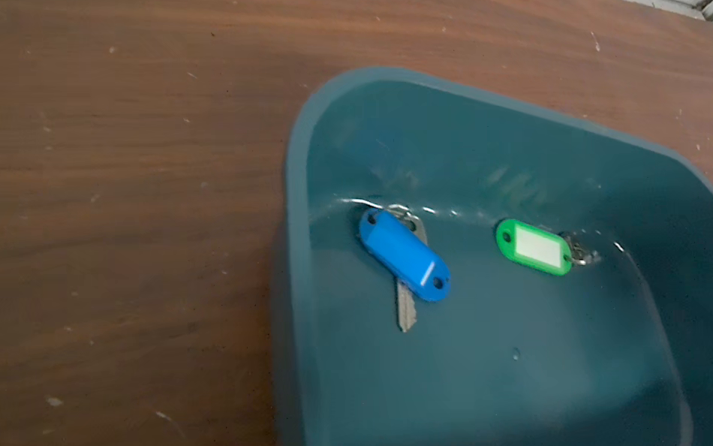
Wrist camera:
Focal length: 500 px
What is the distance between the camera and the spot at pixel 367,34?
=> roughly 29.5 centimeters
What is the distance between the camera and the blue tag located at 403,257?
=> roughly 21.8 centimeters
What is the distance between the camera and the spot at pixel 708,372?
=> roughly 24.6 centimeters
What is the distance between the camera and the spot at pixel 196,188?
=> roughly 21.4 centimeters
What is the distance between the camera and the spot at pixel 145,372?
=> roughly 17.8 centimeters
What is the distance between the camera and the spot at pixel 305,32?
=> roughly 27.6 centimeters
